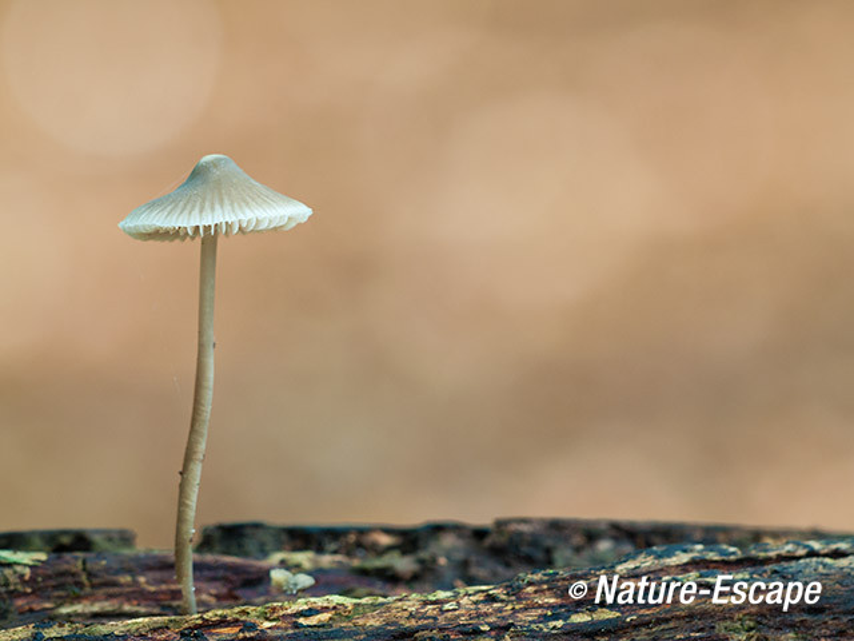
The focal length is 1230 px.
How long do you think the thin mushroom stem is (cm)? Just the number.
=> 4.8
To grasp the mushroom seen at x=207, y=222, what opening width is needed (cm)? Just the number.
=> 2.3
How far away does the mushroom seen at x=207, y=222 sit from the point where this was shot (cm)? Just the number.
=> 14.5
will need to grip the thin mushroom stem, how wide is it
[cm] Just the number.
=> 0.2
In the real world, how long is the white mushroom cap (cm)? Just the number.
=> 2.3
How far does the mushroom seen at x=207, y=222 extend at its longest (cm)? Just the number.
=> 5.6
